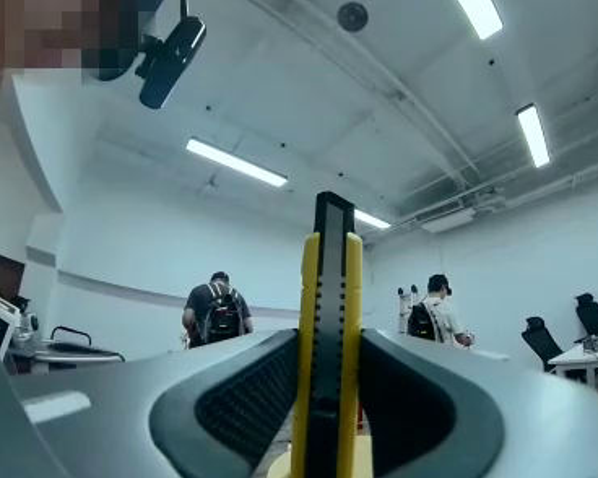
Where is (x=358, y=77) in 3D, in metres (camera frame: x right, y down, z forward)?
(0.511, -1.466, 1.897)

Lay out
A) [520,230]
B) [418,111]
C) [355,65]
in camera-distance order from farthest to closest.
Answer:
1. [520,230]
2. [418,111]
3. [355,65]

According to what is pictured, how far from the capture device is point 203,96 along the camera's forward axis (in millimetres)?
2262

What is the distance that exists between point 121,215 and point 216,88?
192.9 centimetres

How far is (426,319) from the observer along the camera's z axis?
169.2cm

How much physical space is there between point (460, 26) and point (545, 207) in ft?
9.094

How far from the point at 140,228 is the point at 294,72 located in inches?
101.30

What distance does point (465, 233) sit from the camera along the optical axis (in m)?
3.480

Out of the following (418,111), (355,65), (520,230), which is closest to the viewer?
(355,65)

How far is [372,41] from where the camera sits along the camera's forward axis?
1.699 m

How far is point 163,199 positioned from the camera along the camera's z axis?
10.198 feet

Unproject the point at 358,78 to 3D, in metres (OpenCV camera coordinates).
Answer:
(0.511, -1.451, 1.902)

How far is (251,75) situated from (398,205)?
3234mm

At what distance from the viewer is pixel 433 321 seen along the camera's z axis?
164.1 centimetres

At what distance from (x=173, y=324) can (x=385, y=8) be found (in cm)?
400.5

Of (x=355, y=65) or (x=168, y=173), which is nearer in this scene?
(x=355, y=65)

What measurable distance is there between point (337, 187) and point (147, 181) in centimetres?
270.1

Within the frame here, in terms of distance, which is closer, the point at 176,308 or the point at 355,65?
the point at 355,65

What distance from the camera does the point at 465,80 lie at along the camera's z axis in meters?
1.894

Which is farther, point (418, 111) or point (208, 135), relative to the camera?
point (208, 135)

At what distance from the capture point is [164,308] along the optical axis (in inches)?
114.84

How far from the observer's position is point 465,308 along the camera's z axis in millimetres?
3262

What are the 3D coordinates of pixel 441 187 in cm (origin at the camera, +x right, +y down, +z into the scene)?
(230.7, -80.9, 352.3)
